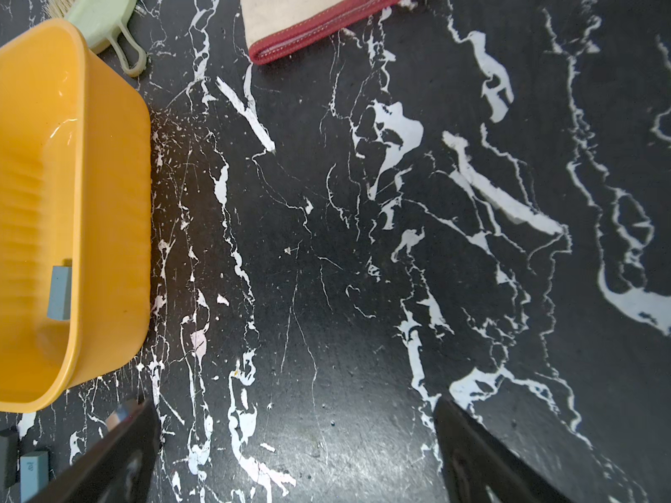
> From the camera, how far is point (323, 281)? A rough figure will do.
Estimated at 179 millimetres.
> Which of point (622, 467) and point (99, 366) is the camera farther from?
The farther one is point (99, 366).
> Say whether point (289, 446) is located less than 100 millimetres from the camera that shot this.
nope
> In this image, is point (145, 465) over 30 millimetres away from the camera?
yep
> Tell me how far into the scene point (177, 444) sits, measured from the camera. A rough figure will do.
About 194 millimetres from the camera.
> depth of point (42, 338)
A rough figure will do.
Its depth is about 223 millimetres.
